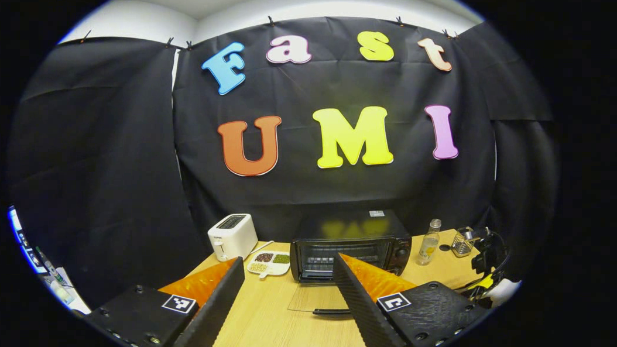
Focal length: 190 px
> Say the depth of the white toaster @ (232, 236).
I'd say 21 inches.
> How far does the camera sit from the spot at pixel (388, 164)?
Looks like 30 inches.
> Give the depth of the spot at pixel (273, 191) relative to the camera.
Around 31 inches.
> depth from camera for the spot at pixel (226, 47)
Roughly 29 inches.
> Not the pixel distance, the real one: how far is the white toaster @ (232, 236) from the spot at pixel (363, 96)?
It's about 32 inches.
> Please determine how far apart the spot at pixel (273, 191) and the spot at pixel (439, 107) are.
Approximately 36 inches.
